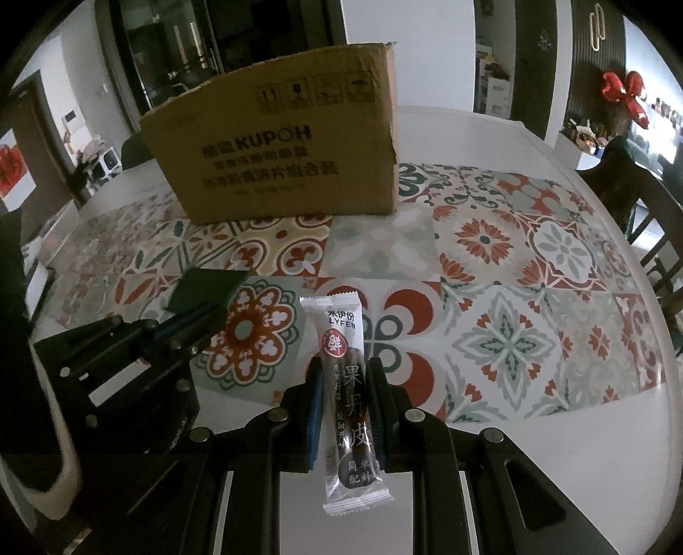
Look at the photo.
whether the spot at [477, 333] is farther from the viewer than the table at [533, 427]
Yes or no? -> Yes
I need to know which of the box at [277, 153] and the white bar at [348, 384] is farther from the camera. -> box
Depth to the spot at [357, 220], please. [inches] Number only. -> 9.0
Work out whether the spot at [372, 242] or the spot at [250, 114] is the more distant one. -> spot at [372, 242]
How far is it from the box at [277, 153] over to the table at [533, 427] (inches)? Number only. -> 10.3
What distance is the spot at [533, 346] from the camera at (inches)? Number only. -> 5.5
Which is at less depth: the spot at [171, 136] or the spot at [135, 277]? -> spot at [171, 136]
